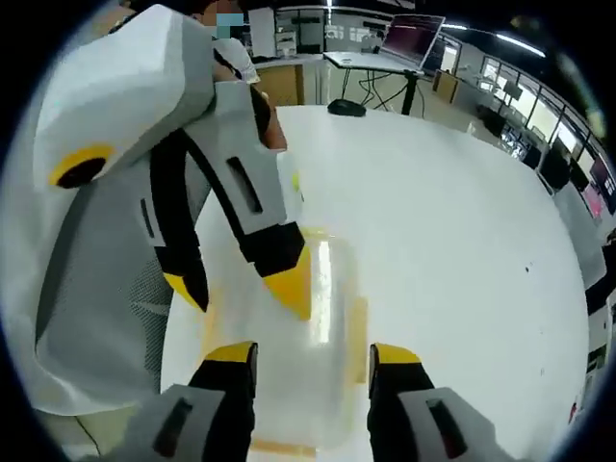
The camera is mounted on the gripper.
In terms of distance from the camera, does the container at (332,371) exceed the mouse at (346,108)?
no
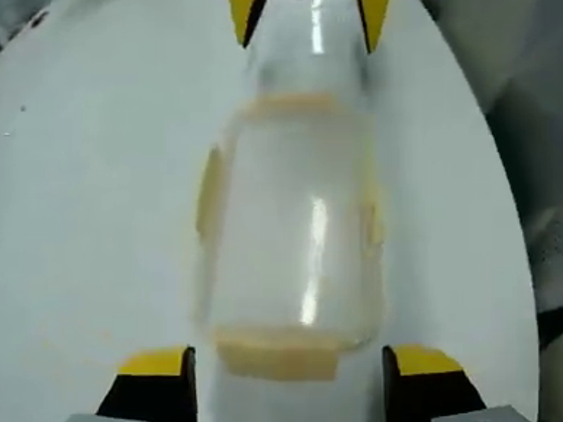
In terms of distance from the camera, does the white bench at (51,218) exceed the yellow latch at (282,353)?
yes
